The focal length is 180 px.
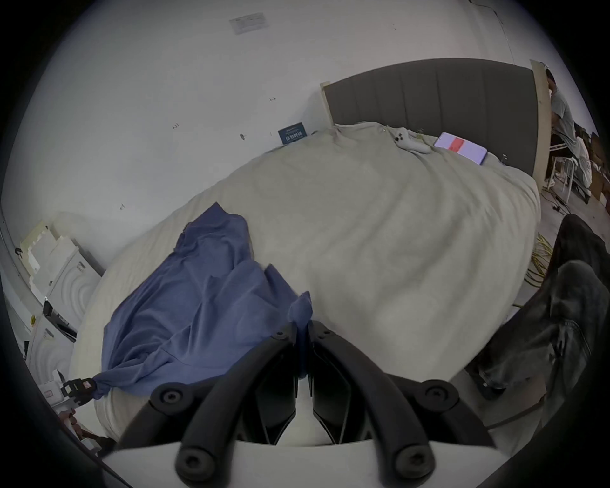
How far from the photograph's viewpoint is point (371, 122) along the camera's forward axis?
640mm

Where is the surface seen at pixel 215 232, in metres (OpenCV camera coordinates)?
(-0.222, -0.029, 0.410)

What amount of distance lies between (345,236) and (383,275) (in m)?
0.10

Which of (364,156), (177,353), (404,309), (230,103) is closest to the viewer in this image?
(404,309)

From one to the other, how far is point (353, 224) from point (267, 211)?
0.22m

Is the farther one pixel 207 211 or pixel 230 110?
pixel 230 110

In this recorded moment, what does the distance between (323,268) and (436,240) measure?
6.72 inches

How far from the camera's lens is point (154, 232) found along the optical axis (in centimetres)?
76.3

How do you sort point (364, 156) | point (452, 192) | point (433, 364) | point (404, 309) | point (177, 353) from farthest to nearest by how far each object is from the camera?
point (364, 156) > point (452, 192) > point (177, 353) > point (404, 309) > point (433, 364)

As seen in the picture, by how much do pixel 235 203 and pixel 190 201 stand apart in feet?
1.91

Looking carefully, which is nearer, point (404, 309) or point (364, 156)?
point (404, 309)

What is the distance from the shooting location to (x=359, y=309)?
0.19 meters

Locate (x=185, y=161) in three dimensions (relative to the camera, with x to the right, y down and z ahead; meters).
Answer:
(-0.748, -0.518, 0.886)

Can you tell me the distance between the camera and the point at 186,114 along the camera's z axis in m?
0.74

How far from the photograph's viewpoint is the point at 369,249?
9.86 inches

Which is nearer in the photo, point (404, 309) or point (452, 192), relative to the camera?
point (404, 309)

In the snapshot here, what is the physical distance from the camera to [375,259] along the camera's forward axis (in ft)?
0.77

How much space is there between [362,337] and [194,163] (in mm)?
1224

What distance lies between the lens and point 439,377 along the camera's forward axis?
0.11 metres

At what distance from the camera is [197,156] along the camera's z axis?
2.972ft

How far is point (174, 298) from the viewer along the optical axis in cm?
30.1

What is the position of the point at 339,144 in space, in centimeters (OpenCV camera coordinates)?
(13.3, -38.8, 62.2)

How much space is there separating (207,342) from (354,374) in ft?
0.74
